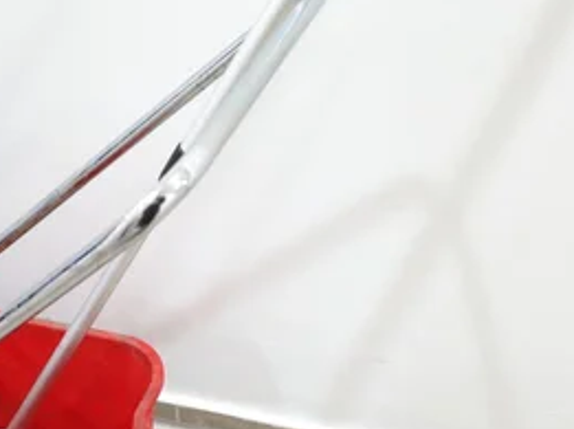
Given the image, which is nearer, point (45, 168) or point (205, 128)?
point (205, 128)

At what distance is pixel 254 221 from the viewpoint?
43.2 inches

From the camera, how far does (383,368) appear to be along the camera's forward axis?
117 centimetres

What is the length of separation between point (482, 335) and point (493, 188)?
18 centimetres

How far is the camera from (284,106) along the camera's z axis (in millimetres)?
1006

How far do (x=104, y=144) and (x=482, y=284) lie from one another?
41cm

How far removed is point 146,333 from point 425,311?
1.10ft

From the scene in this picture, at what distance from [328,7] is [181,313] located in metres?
0.42

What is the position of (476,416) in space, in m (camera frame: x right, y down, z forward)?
(0.21, 0.22, 1.17)

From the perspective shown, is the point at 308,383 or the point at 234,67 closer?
the point at 234,67

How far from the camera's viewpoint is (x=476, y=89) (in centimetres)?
96

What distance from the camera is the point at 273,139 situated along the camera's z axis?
103cm

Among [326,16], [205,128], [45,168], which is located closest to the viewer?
[205,128]

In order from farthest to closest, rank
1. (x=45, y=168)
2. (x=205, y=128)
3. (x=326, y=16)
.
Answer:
(x=45, y=168)
(x=326, y=16)
(x=205, y=128)

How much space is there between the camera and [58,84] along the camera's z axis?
105 cm

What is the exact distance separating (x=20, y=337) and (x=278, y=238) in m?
0.29

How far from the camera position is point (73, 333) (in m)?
0.84

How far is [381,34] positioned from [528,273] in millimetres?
284

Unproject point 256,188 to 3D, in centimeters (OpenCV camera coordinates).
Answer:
(-3, -3, 107)

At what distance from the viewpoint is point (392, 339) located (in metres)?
1.14

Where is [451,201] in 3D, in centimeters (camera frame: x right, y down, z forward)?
(15, -1, 103)

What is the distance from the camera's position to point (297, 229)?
109cm

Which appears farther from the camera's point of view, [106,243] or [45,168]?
[45,168]
